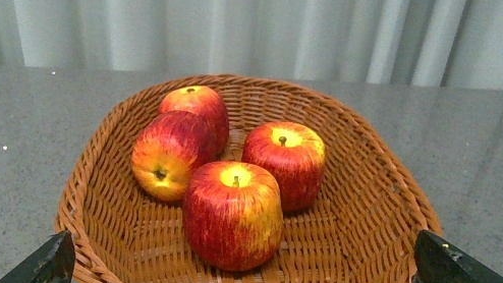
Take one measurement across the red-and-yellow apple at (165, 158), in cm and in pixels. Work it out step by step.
True size ~ 7.4 cm
Endpoints: (143, 187), (199, 116)
Size in the image = sqrt((199 - 143)**2 + (187 - 116)**2) = 90 px
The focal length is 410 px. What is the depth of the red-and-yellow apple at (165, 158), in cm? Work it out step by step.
Depth = focal length * true size / size in the image = 410 * 7.4 / 90 = 33.7 cm
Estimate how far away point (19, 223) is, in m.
0.332
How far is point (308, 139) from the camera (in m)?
0.320
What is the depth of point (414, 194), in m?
0.263
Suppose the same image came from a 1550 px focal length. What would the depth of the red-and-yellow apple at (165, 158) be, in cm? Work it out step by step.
Depth = focal length * true size / size in the image = 1550 * 7.4 / 90 = 127.4 cm
